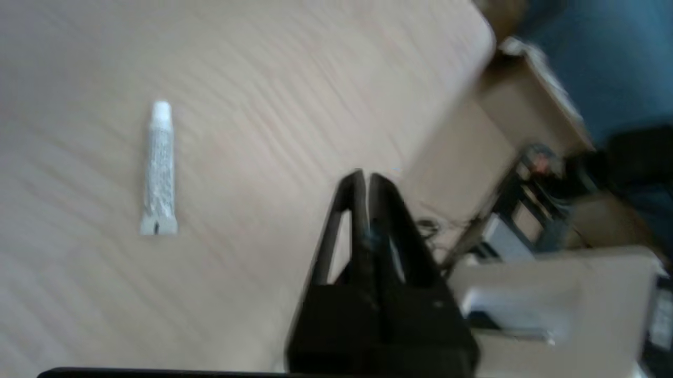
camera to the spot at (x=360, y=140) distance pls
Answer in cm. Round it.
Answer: 26
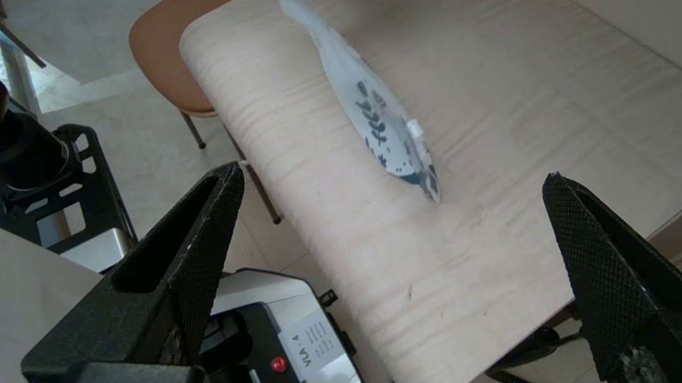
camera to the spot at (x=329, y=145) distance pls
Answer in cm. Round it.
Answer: 37
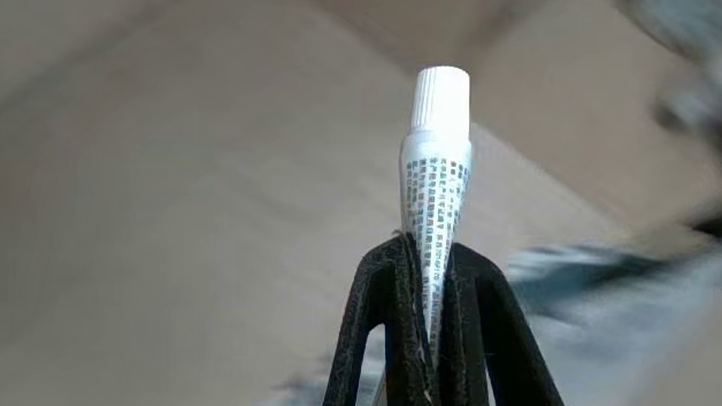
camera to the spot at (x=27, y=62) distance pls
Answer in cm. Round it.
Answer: 42
